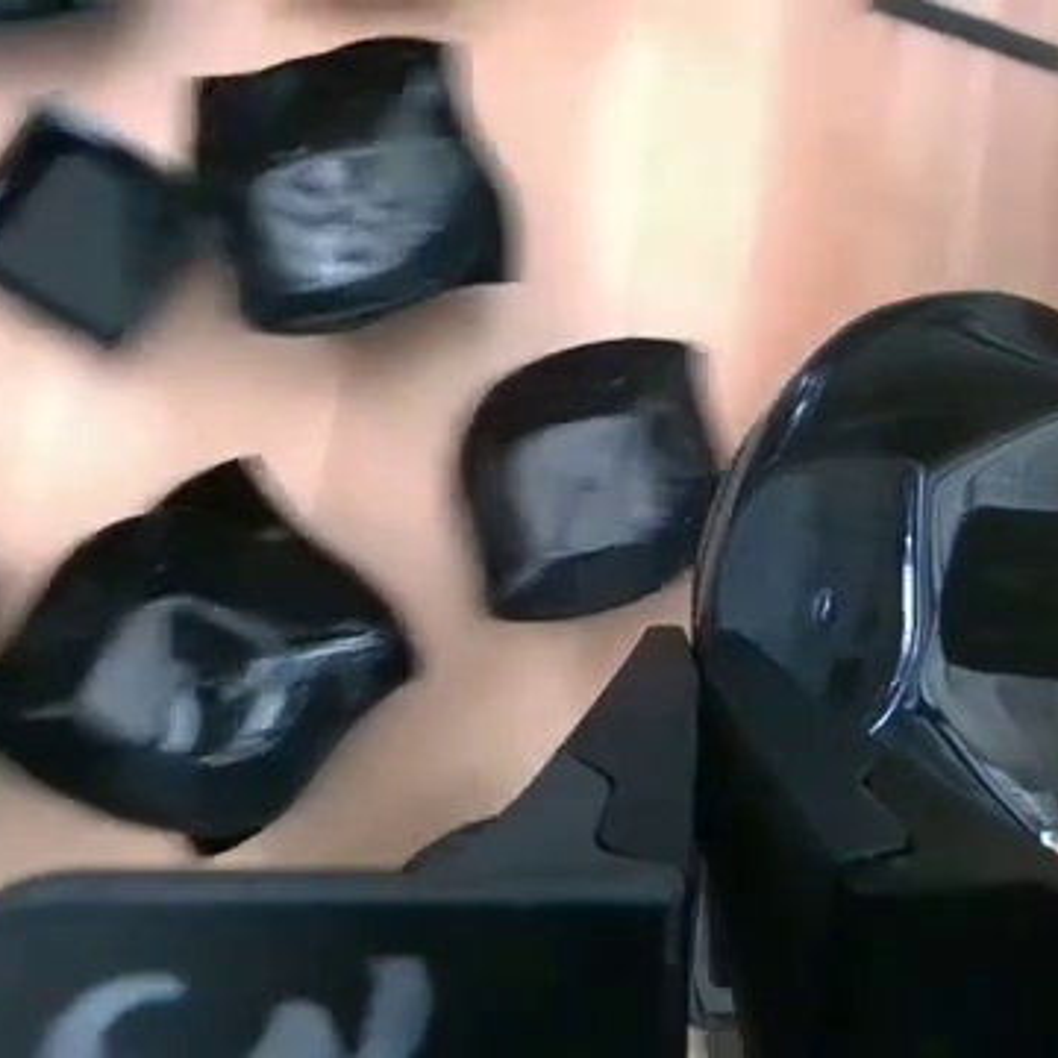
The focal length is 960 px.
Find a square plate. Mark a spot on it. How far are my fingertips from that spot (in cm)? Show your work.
Where the fingertips would meet: pixel (683, 694), depth ~ 10.9 cm
Square plate: pixel (77, 221), depth ~ 30.4 cm
Forward = object depth - fingertip depth = 30.4 - 10.9 = 19.5 cm
Right of the fingertips ~ -17.4 cm
Down from the fingertips ~ -11.7 cm
Total distance = sqrt(forward**2 + right**2 + down**2) = sqrt(19.5**2 + (-17.4)**2 + (-11.7)**2) = 28.6 cm
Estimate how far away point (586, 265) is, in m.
0.34
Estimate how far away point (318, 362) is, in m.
0.32
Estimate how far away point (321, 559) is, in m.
0.29
